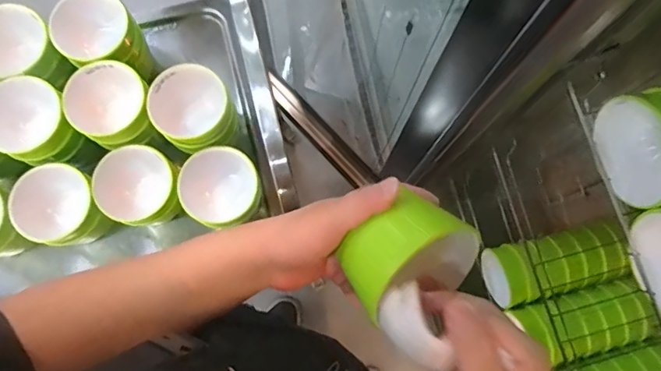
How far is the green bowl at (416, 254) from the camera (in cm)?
41.2
